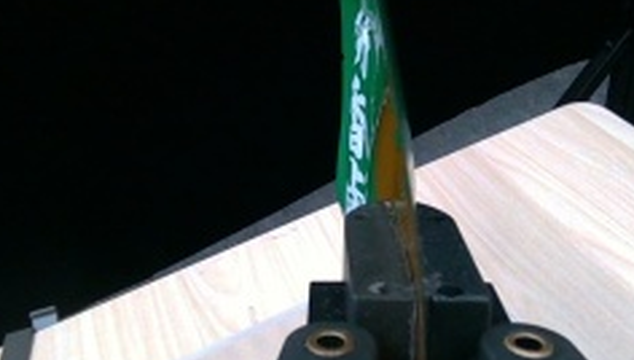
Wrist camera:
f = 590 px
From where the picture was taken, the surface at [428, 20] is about 41.7 inches away.
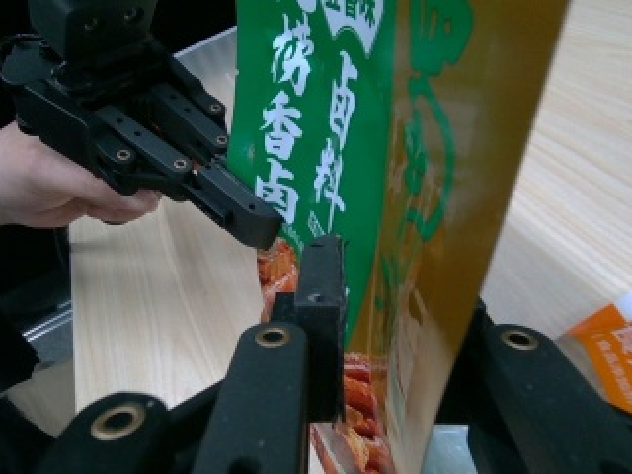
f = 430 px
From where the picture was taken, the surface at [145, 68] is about 8.4 inches away.
